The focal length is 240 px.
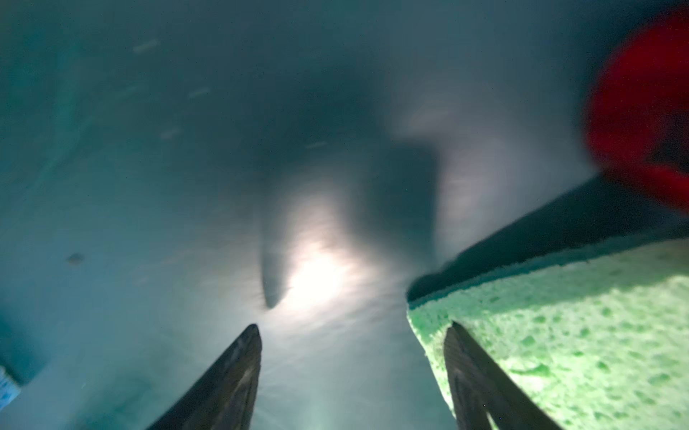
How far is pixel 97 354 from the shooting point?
4.65 inches

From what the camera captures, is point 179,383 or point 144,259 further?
point 179,383

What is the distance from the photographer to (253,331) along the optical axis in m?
0.09

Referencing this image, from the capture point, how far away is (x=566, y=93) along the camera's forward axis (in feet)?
0.22

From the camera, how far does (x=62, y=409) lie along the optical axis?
0.14 m

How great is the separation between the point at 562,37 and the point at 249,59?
8.2 centimetres

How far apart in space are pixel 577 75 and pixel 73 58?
13.7 centimetres

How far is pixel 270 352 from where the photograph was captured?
0.378 feet

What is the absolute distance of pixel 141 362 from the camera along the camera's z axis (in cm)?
12.0

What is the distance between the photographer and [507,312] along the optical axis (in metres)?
0.08

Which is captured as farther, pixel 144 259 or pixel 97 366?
pixel 97 366

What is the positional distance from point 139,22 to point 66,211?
2.74 inches

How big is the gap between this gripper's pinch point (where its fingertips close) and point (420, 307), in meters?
0.03

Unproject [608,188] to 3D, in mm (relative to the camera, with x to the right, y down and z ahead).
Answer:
(85, -3, 78)

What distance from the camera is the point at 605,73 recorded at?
0.213 ft

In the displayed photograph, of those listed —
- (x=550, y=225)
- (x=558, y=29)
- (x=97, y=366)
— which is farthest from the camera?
(x=97, y=366)

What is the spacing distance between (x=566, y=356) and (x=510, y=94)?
0.08 metres

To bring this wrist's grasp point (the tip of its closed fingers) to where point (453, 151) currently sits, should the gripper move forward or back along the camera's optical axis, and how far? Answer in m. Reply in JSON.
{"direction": "back", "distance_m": 0.020}

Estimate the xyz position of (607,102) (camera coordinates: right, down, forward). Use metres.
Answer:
(0.074, -0.025, 0.068)

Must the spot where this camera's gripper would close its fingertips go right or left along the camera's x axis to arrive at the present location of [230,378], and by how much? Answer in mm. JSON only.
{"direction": "left", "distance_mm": 34}

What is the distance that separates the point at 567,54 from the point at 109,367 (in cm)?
22.0

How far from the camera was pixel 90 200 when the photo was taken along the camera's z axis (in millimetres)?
84

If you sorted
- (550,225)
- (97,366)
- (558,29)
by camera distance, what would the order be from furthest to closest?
(97,366)
(550,225)
(558,29)

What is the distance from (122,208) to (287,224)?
5.8 cm

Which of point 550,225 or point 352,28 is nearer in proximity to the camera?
point 352,28

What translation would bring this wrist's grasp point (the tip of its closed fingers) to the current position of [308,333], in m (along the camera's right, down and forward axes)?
(-0.016, 0.007, 0.015)

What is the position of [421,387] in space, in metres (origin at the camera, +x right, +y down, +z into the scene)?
(0.039, 0.092, 0.125)
